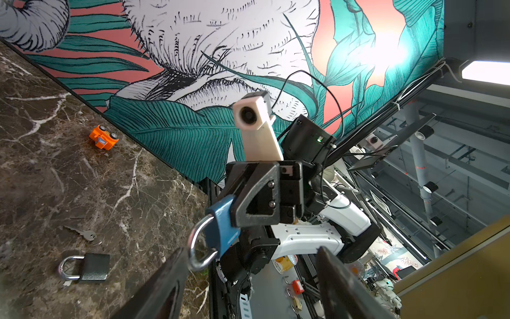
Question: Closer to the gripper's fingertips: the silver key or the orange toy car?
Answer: the silver key

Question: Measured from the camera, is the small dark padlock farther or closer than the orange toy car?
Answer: closer

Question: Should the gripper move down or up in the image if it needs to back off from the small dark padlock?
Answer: up

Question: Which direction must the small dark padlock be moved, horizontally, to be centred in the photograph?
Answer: right

